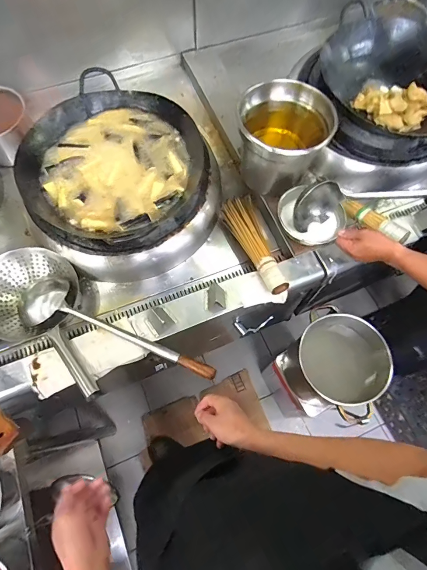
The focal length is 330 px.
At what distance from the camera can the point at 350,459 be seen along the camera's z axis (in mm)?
454

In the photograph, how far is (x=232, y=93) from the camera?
1.124 meters

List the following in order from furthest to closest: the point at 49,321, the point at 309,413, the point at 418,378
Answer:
1. the point at 418,378
2. the point at 309,413
3. the point at 49,321

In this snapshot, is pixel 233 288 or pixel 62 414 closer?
pixel 233 288

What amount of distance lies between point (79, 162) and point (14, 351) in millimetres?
501

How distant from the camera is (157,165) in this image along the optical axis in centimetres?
81.6

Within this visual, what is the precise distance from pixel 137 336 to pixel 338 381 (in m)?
0.740

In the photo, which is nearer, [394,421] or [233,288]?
[233,288]

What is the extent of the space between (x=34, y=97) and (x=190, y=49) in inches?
22.10

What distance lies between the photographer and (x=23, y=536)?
2.091 feet

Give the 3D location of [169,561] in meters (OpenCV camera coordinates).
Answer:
(-0.058, 0.358, 0.427)

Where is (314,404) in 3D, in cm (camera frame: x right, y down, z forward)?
(34.3, 40.6, 112.0)

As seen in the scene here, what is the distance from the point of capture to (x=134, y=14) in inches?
44.63

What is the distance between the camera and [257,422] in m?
1.483

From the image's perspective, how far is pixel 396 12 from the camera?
121.0 cm

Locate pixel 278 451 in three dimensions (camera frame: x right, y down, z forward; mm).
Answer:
(103, 266, 525)

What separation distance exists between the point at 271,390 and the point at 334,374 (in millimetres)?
450

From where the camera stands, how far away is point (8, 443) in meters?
0.482

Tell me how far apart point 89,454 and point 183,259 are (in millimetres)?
787

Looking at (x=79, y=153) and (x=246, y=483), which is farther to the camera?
(x=79, y=153)

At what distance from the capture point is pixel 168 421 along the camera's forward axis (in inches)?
54.92

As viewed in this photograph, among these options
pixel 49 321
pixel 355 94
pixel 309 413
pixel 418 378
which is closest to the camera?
pixel 49 321

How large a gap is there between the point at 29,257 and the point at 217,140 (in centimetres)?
66.9
